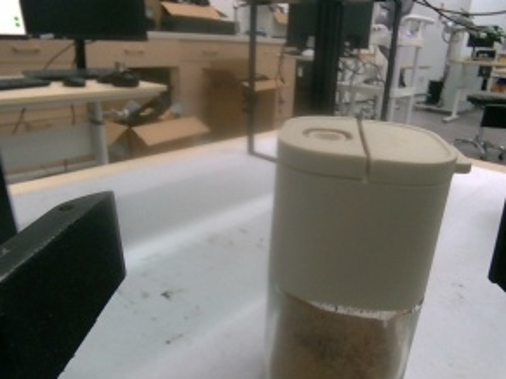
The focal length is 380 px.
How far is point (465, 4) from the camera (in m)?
4.772
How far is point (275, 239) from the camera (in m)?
0.134
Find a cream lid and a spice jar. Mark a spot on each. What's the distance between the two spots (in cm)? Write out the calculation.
Cream lid: pixel (366, 146), depth ≈ 12.0 cm
Spice jar: pixel (352, 261), depth ≈ 12.2 cm
Offset in the image plane ≈ 3.7 cm
Depth offset = 12.2 - 12.0 = 0.2 cm
Total distance = √(offset in the image plane² + depth offset²) = √(3.7² + 0.2²) = 3.7 cm
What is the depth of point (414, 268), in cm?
12.3
